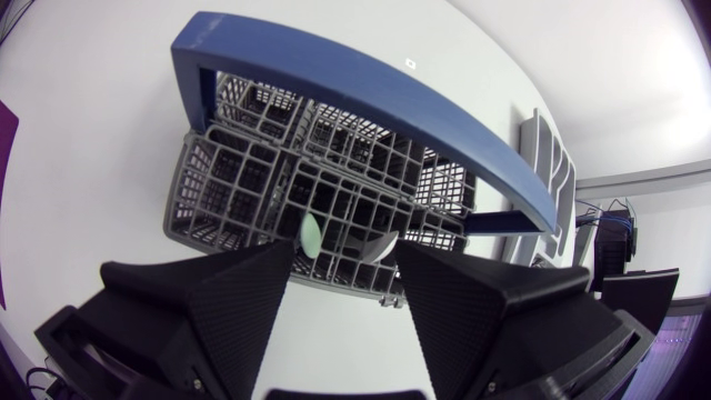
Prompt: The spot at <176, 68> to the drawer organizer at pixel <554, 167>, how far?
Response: 688 millimetres

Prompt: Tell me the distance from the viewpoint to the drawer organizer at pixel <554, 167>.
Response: 456 millimetres

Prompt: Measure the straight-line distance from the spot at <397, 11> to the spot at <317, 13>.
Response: 155 millimetres

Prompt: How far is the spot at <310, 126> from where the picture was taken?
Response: 154 millimetres

